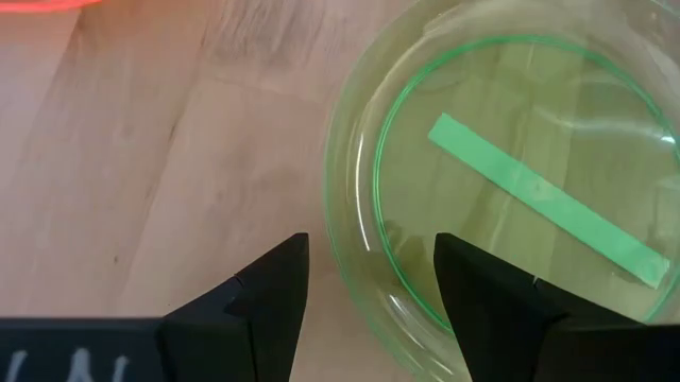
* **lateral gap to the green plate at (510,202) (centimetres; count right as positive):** 5.0
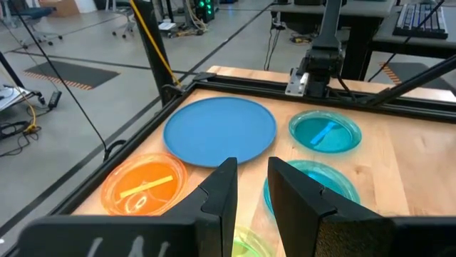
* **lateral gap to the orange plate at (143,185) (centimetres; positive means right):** -17.7
